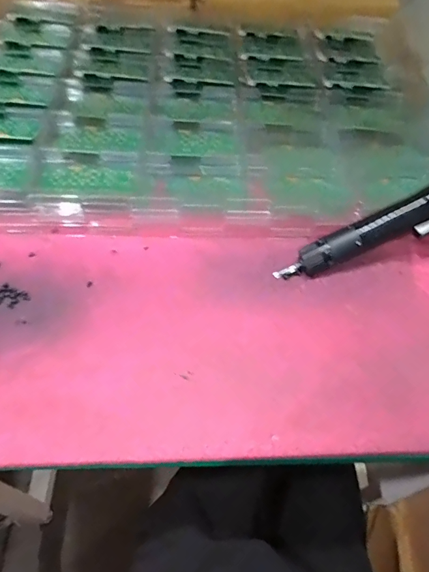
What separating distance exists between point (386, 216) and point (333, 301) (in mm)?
101

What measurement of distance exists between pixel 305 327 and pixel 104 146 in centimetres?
32.5

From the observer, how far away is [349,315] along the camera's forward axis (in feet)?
1.410

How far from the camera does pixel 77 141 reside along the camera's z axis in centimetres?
54.5

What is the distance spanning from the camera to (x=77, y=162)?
524mm

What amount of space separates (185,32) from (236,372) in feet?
1.864

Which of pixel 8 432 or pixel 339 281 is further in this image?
pixel 339 281

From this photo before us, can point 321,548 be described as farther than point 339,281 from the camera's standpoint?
Yes

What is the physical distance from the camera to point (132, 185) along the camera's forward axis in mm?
511

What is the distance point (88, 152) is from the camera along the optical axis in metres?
0.536

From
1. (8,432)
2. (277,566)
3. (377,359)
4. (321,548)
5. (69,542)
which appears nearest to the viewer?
(8,432)

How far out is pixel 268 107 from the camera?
1.975 feet

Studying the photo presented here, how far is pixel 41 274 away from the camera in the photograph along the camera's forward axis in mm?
457

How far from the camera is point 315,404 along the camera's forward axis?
381 millimetres

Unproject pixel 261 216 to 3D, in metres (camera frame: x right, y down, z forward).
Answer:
(0.053, -0.075, 0.479)

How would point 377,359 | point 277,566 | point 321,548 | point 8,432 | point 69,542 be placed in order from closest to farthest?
point 8,432
point 377,359
point 277,566
point 321,548
point 69,542

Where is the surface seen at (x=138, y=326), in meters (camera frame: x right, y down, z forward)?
(-0.072, 0.041, 0.422)

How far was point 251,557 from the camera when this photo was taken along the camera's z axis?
0.440 metres

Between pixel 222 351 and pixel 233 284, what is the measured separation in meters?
0.080

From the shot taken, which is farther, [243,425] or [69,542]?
[69,542]

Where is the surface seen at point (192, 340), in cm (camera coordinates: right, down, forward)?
(-2.1, 5.4, 41.5)

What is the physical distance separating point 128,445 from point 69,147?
0.360 m

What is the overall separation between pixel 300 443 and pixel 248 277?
0.599 ft
